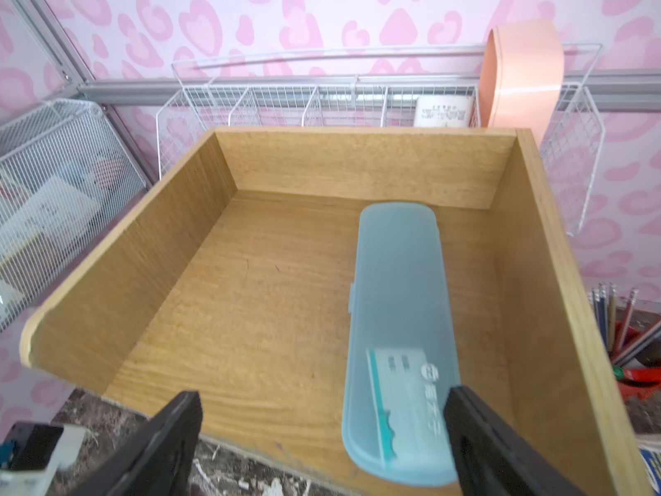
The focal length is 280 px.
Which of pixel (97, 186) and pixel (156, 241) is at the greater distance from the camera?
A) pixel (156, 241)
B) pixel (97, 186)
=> B) pixel (97, 186)
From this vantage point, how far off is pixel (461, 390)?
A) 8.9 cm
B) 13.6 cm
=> A) 8.9 cm
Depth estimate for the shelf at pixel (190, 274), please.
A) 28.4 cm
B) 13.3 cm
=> A) 28.4 cm
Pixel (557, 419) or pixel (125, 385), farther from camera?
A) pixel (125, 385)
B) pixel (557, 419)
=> A) pixel (125, 385)
